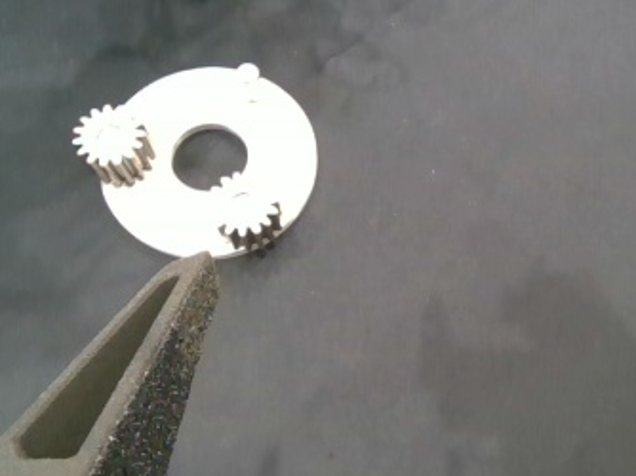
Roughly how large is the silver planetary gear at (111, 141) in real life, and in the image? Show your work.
Actual size ≈ 4.8 cm
Endpoints: (88, 116), (142, 175)
Size in the image = √((142 − 88)² + (175 − 116)²) = 80 px
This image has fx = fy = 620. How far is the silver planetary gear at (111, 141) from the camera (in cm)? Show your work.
Distance from the camera = focal length × actual size ÷ size in the image = 620 × 4.8 ÷ 80 = 37.2 cm
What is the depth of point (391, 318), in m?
0.386
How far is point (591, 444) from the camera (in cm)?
37.3
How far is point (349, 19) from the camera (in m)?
0.450
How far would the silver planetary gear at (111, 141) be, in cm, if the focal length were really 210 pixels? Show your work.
Distance from the camera = focal length × actual size ÷ size in the image = 210 × 4.8 ÷ 80 = 12.6 cm
